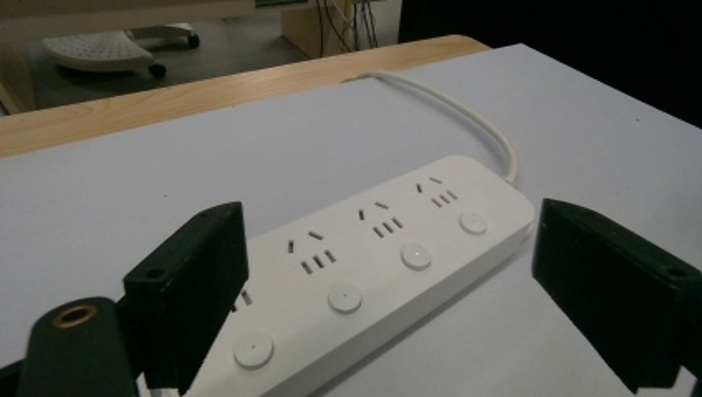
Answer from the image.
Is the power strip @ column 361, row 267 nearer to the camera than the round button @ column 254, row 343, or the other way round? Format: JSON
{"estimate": "round button"}
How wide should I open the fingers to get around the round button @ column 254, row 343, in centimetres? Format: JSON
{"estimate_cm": 1.4}
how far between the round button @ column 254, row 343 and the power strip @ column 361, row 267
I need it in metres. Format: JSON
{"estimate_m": 0.057}
